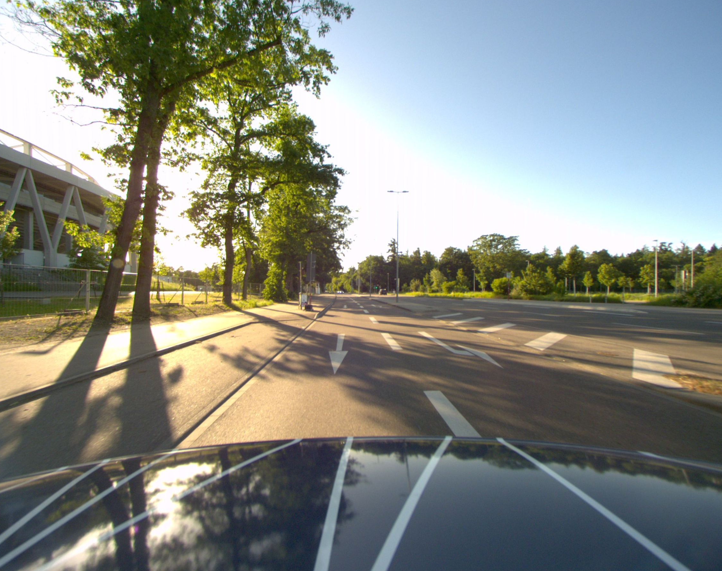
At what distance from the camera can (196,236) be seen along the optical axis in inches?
772

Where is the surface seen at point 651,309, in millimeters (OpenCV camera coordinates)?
(18768, 1548, 19587)

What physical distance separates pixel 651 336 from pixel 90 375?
579 inches

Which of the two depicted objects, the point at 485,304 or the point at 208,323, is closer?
the point at 208,323

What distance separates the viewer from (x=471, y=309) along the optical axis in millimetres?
21673

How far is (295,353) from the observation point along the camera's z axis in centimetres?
773

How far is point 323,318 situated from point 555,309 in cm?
1676

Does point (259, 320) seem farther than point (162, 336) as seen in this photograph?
Yes

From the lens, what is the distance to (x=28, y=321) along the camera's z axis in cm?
1094

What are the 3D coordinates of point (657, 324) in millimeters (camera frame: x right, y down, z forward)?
(12139, 1604, 12414)

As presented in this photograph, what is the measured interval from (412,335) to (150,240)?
9934 mm

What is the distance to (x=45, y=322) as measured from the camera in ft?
33.7

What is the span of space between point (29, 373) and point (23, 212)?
78287 millimetres

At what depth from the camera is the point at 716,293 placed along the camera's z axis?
2015 centimetres

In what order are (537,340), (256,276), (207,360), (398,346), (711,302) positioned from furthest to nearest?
(256,276) > (711,302) > (537,340) > (398,346) > (207,360)

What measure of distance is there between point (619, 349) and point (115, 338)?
45.7 ft

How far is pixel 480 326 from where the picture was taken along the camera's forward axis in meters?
12.5

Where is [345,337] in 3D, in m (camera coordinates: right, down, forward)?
(-0.60, 1.84, 10.30)

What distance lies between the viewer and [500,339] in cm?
922

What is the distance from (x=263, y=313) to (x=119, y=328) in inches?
325

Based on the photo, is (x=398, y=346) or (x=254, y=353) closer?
(x=254, y=353)

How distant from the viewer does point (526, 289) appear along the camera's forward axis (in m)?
38.5

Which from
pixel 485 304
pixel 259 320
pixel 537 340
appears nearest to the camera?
pixel 537 340
